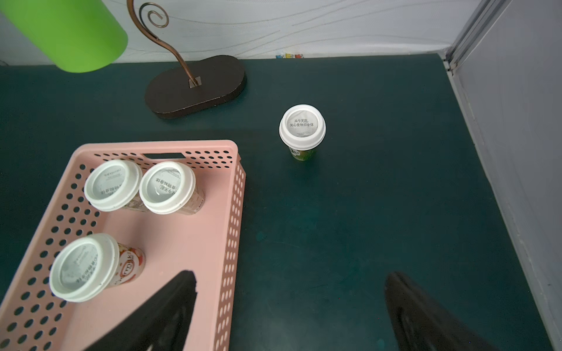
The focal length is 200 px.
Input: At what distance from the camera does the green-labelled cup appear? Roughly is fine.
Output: Approximately 12in.
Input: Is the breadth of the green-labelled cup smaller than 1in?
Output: Nope.
